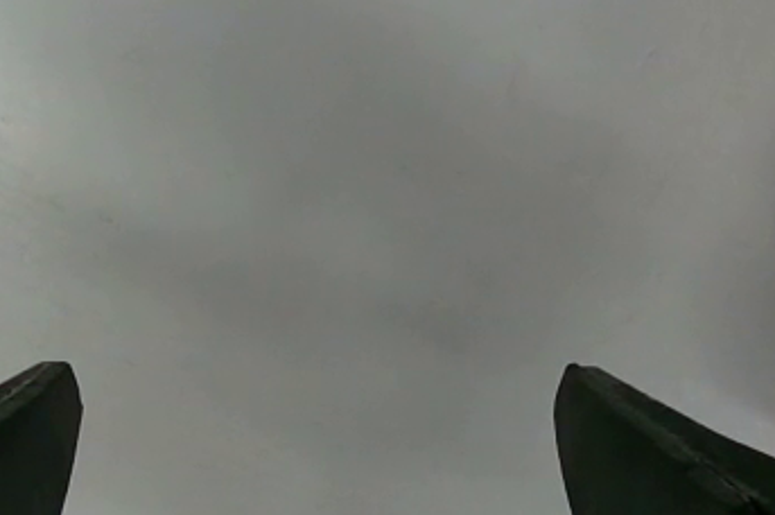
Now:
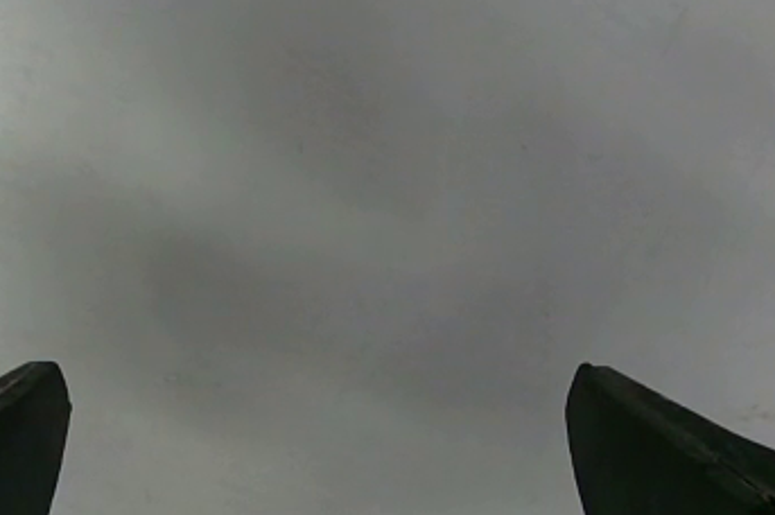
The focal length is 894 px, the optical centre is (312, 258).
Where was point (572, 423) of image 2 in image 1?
on the gripper
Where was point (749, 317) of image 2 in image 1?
[601, 302]
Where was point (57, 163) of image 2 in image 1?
[28, 189]
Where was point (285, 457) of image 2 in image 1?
[223, 432]
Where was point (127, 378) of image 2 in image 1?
[88, 366]
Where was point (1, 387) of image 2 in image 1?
on the gripper
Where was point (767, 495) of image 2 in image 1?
on the gripper
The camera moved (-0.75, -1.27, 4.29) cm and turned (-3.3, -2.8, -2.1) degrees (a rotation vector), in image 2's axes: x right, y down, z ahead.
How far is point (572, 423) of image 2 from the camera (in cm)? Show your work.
Match in image 1: it moves with the camera, so can't triangulate
Estimated depth ≈ 14.6 cm
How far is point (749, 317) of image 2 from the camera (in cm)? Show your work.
Match in image 1: (601, 302)
Lens distortion: small
Corrected for the turn = (601, 302) rotated by (3.3, 2.8, 2.1) degrees = (649, 262)
Shift in x = 649 - 749 = -100 px
Pixels from centre = 649 - 312 = 337 px
Depth = (focal length × move right - pixels from centre × move ahead) / shift = (894 × (-0.75) - 337 × 4.29) / (-100) = (-670.5 - 1445.73) / (-100) = -2116.23 / (-100) = 21.2 cm
